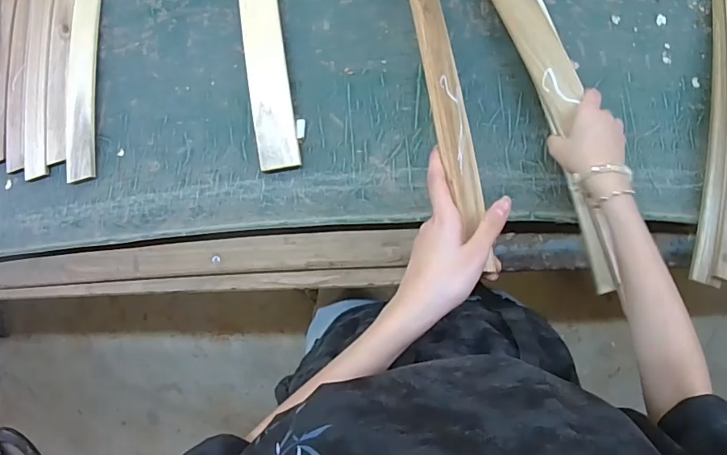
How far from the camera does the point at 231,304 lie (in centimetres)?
134.7

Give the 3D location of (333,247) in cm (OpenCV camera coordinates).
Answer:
(-3.2, 2.1, 52.7)

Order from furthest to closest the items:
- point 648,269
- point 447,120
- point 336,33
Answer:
point 336,33 > point 447,120 > point 648,269

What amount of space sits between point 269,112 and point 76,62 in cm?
31.3

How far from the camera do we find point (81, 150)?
0.57 meters

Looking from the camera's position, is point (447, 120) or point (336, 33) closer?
point (447, 120)

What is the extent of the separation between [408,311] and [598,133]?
237mm

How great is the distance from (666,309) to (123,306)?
56.46 inches

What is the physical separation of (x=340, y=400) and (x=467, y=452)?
6.9cm

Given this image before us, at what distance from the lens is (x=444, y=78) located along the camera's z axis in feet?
1.45

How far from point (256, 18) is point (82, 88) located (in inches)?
10.08

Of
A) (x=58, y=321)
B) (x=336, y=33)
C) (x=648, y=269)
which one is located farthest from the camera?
(x=58, y=321)

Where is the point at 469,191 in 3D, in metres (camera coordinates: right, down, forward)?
(0.089, -0.031, 0.410)

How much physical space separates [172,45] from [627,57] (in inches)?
21.76

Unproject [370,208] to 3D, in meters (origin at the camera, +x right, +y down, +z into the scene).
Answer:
(0.007, -0.020, 0.505)

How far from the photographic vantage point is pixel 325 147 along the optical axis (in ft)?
1.77

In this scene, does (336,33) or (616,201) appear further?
(336,33)

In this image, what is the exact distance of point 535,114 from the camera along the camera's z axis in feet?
1.70

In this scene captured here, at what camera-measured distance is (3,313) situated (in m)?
1.41

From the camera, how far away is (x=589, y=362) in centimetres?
123.1

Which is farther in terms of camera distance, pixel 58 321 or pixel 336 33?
pixel 58 321

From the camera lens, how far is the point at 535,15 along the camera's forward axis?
1.534ft

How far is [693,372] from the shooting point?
0.30 m
